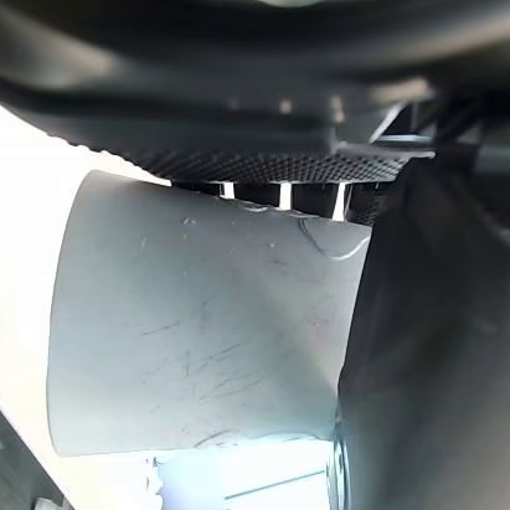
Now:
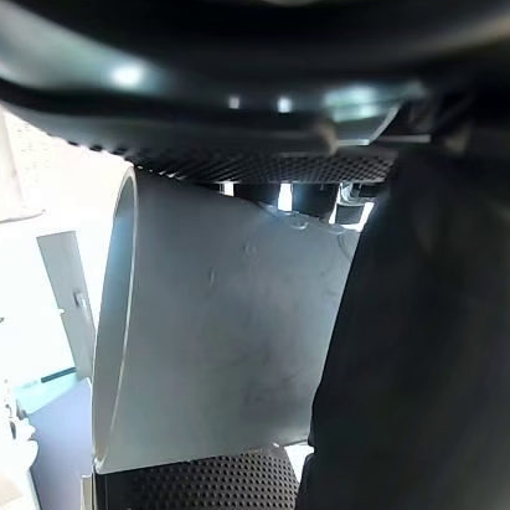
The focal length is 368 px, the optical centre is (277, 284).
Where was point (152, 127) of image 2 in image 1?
on the gripper
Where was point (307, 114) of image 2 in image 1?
on the gripper
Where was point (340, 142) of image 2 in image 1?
on the gripper
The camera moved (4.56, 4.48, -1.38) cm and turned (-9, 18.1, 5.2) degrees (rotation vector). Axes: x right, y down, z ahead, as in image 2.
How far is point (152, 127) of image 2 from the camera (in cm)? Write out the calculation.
In image 1: it moves with the camera, so can't triangulate
Estimated depth ≈ 5.4 cm
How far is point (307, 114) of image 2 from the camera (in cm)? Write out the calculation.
In image 1: it moves with the camera, so can't triangulate
Estimated depth ≈ 5.0 cm
